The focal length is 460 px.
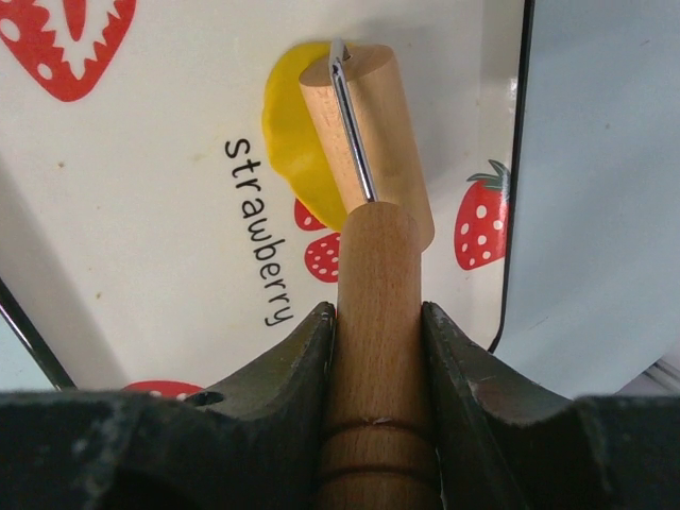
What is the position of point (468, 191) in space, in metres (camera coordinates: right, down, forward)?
(0.082, -0.040, 0.287)

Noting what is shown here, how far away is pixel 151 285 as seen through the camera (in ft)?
0.710

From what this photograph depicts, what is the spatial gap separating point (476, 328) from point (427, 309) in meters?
0.240

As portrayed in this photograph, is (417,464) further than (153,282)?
No

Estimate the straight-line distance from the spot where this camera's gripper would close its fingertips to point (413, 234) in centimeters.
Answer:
2.7

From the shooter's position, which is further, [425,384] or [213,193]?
[213,193]

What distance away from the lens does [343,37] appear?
0.204m

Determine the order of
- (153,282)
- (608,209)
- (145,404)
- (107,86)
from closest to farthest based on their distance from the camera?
(145,404) < (107,86) < (153,282) < (608,209)

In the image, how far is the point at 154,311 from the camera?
0.732 feet

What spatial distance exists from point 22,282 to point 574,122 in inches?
12.97

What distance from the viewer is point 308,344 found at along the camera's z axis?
104mm

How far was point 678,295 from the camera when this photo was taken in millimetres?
549

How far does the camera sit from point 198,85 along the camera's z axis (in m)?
0.186

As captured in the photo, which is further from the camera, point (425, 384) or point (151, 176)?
point (151, 176)

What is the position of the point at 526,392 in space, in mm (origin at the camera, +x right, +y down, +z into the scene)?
(31, 23, 74)

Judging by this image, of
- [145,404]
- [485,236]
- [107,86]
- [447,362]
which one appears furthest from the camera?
[485,236]

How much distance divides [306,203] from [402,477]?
0.161 meters

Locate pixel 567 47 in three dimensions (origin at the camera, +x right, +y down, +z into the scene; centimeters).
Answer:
(14.2, -12.9, 27.2)

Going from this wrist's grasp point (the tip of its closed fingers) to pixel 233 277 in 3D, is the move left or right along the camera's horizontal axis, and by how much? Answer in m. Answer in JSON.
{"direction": "left", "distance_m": 0.065}

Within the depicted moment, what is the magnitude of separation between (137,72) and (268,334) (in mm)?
145

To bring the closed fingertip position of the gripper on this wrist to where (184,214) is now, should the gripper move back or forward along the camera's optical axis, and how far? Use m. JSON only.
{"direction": "forward", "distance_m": 0.059}

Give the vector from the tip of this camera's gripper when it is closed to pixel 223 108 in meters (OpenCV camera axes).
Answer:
(-0.060, -0.079, 0.046)

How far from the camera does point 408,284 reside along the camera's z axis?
5.19 inches

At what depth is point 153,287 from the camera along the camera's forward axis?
0.217 metres

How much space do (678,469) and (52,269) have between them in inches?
8.47

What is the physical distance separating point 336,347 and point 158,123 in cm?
12.3

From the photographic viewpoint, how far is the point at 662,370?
0.662m
